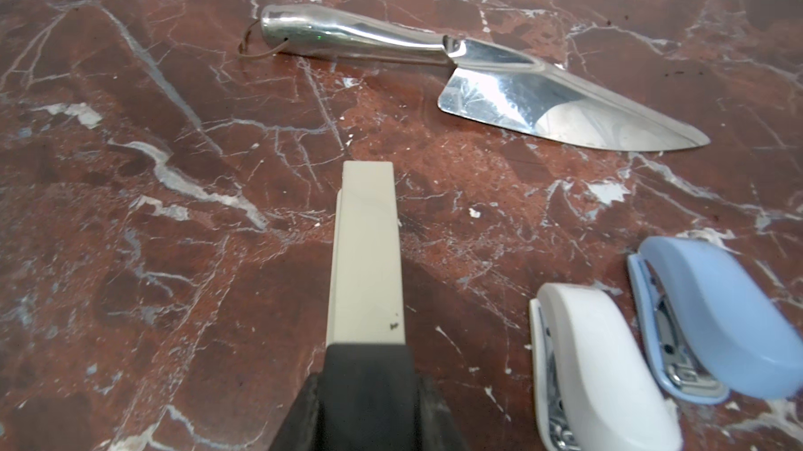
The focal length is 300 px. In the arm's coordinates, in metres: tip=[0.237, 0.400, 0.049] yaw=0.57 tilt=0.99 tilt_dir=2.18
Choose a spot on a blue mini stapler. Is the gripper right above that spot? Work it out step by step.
Blue mini stapler: at (721, 340)
Going straight down, the gripper lands at: (361, 388)
Gap right in the image ≈ 0.126 m
Gap up in the image ≈ 0.013 m
Image right, in the arm's axes = (cos(yaw), sin(yaw)) = (cos(0.57), sin(0.57)) = (0.842, 0.540)
Image up, in the arm's axes = (-sin(yaw), cos(yaw)) = (-0.540, 0.842)
Move = gap right * image right + gap up * image up = 0.126 * (0.842, 0.540) + 0.013 * (-0.540, 0.842) = (0.099, 0.079) m
New position = tip + move = (0.237, 0.400) + (0.099, 0.079) = (0.336, 0.479) m
Distance to move = sqrt(0.099^2 + 0.079^2) = 0.127 m
Lined up (within 0.02 m)? 0.127 >= 0.02, so no
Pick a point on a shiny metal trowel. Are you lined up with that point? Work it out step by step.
Shiny metal trowel: at (507, 90)
Going straight down, the gripper lands at: (361, 388)
Gap right in the image ≈ 0.089 m
Gap up in the image ≈ 0.150 m
Image right, in the arm's axes = (cos(yaw), sin(yaw)) = (cos(0.57), sin(0.57)) = (0.842, 0.540)
Image up, in the arm's axes = (-sin(yaw), cos(yaw)) = (-0.540, 0.842)
Move = gap right * image right + gap up * image up = 0.089 * (0.842, 0.540) + 0.150 * (-0.540, 0.842) = (-0.006, 0.174) m
New position = tip + move = (0.237, 0.400) + (-0.006, 0.174) = (0.231, 0.574) m
Distance to move = sqrt((-0.006)^2 + 0.174^2) = 0.174 m
Lined up (within 0.02 m)? 0.174 >= 0.02, so no
